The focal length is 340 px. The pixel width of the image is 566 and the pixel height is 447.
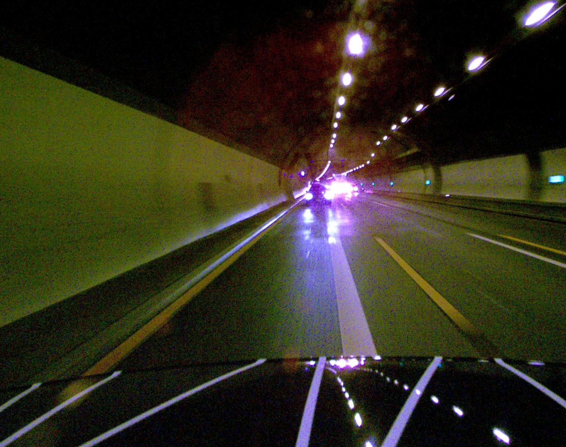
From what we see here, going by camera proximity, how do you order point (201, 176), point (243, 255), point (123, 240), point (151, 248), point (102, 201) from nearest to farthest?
point (102, 201) → point (123, 240) → point (151, 248) → point (243, 255) → point (201, 176)

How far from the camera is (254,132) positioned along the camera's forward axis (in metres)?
15.6

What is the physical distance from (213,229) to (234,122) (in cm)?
407

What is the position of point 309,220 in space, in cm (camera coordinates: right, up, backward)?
(129, 15, -1552)

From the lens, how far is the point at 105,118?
6004 mm

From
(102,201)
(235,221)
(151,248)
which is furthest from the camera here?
(235,221)

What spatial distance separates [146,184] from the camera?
7.66 metres

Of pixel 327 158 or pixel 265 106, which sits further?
pixel 327 158

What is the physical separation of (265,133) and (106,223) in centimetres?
1237

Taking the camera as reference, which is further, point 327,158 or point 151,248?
point 327,158

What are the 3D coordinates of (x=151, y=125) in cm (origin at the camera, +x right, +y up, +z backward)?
(-270, 206, -735)

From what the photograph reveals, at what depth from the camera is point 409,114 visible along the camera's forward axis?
2806cm

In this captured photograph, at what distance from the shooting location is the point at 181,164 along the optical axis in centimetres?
932

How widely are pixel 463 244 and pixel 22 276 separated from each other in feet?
28.7

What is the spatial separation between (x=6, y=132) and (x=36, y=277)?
1800 mm

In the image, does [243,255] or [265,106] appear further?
[265,106]

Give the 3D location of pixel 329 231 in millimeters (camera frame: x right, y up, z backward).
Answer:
(1708, -254, -12103)

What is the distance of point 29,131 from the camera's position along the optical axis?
15.4 feet

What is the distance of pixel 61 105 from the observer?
5.04 m

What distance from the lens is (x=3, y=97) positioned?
13.9ft

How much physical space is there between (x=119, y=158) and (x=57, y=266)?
7.67 ft

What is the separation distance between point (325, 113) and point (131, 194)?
844 inches

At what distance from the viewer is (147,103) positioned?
703cm
